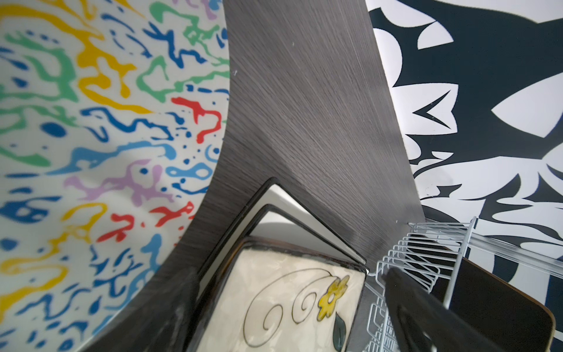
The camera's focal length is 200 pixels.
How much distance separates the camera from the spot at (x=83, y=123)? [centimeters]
8 cm
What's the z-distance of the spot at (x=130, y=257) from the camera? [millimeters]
92 mm
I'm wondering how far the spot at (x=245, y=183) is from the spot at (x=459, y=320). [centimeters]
12 cm
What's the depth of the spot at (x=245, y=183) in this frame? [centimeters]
14 cm
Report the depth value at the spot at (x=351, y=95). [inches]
8 in
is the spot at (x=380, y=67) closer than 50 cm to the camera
yes
